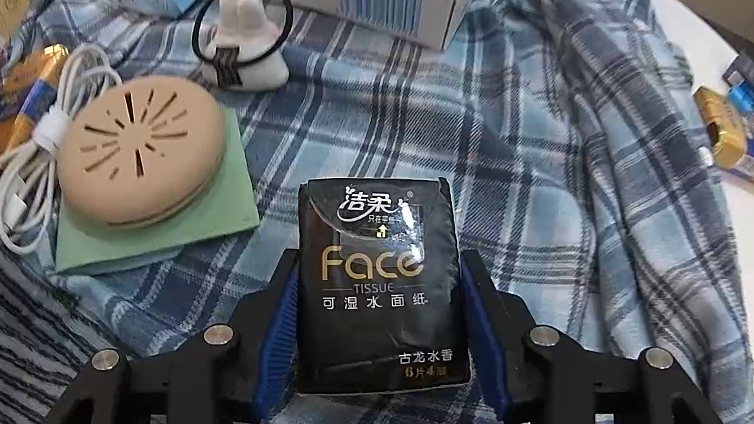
- The black Face tissue pack located at x=379, y=273 — how wide is it in reality?
- Around 1.7 in
- Straight-line distance, the black Face tissue pack located at x=379, y=273 to the green cloth located at x=224, y=209?
- Around 3.0 in
- Between the black Face tissue pack located at x=379, y=273 and the beige round disc located at x=138, y=153, which is nearer the lens?
- The black Face tissue pack
